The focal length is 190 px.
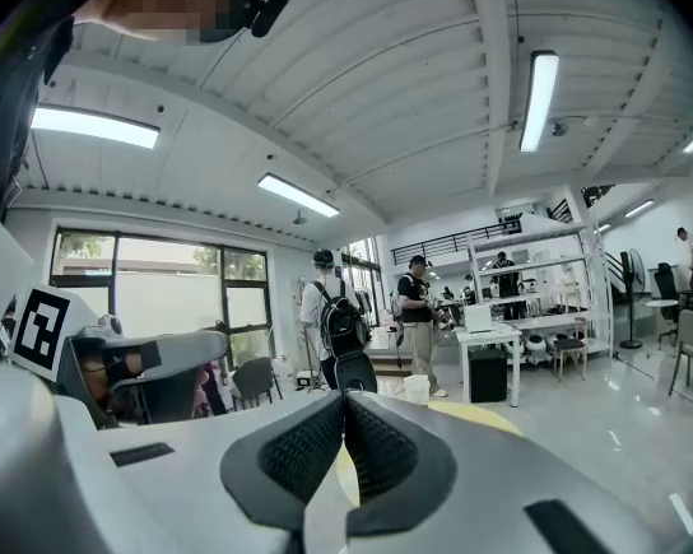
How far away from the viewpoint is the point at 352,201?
9.133 feet

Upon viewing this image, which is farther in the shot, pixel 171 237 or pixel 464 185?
pixel 464 185

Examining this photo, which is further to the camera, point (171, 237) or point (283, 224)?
point (283, 224)

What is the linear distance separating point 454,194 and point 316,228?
2.658 m

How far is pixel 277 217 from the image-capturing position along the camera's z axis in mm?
3144

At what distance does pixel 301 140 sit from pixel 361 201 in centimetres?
132.2

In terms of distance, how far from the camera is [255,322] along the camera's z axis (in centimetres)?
332.8

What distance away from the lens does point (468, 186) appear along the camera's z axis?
275.6cm

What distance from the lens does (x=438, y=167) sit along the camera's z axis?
2.328m

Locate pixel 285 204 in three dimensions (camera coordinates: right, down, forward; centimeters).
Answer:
(-92.5, -112.7, 281.3)

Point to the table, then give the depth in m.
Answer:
[489,418], 0.492 m

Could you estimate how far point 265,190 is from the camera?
2.388 metres

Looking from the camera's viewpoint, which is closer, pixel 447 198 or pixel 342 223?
pixel 447 198

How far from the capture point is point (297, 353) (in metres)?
3.468

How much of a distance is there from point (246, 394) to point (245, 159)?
2435 millimetres

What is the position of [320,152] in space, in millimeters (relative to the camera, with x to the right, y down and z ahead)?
(-285, -1388, 1940)

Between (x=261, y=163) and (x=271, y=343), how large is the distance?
3.043 metres

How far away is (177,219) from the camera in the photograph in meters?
2.185
